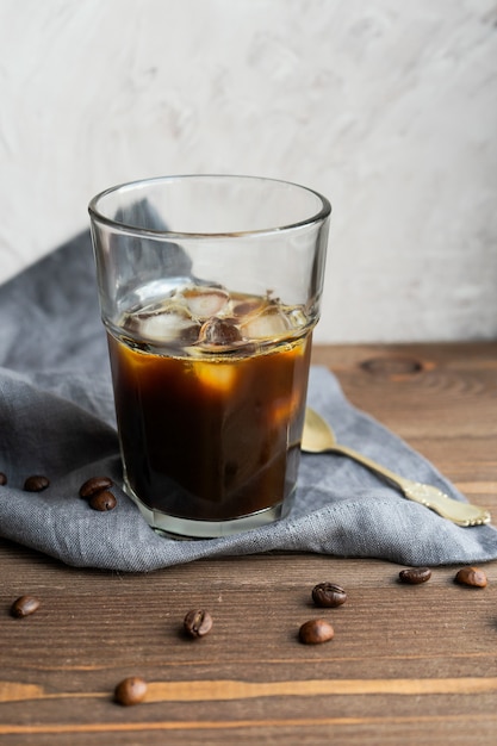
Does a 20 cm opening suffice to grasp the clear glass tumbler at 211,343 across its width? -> yep
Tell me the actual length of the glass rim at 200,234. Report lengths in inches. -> around 3.4 in
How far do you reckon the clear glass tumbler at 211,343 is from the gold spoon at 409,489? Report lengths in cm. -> Approximately 11.4 cm.
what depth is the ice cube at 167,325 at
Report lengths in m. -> About 0.466 m from the camera.
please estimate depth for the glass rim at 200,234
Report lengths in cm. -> Approximately 42.9 cm.
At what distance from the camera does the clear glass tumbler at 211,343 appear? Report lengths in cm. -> I'd say 45.7 cm.
